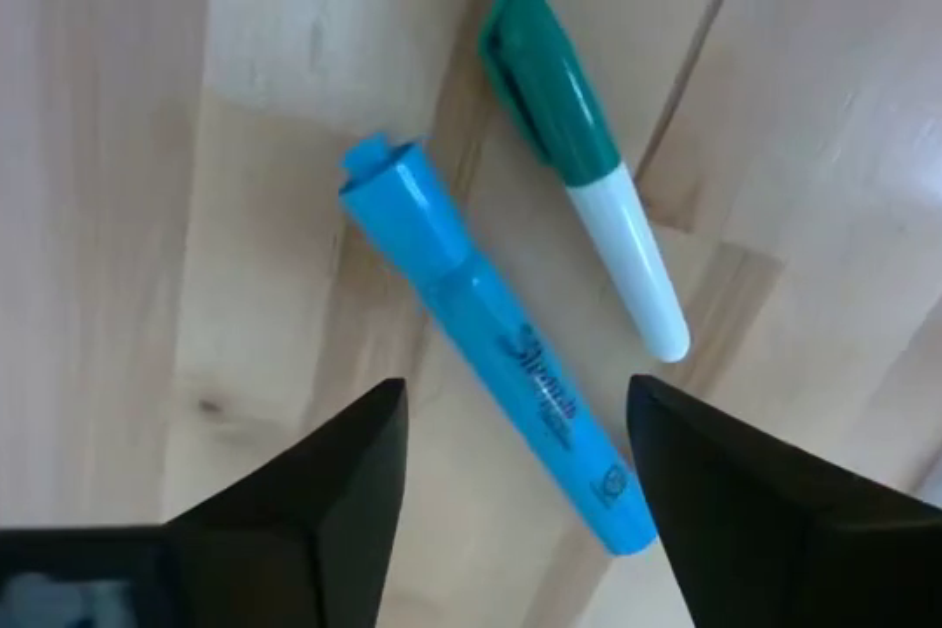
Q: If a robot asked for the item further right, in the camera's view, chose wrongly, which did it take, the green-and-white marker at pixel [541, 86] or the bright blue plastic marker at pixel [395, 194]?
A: the bright blue plastic marker
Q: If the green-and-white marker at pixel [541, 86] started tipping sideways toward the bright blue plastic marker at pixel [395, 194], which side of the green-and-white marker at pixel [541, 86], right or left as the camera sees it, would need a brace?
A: left
